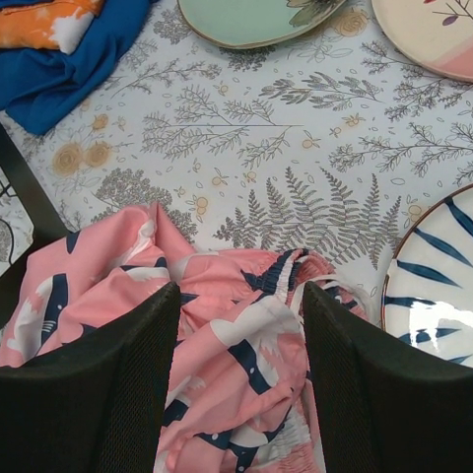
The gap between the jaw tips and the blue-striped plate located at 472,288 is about 199 mm.
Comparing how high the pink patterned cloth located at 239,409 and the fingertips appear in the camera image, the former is lower.
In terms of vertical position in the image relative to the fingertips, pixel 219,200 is further up.
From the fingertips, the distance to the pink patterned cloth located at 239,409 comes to 134 mm.
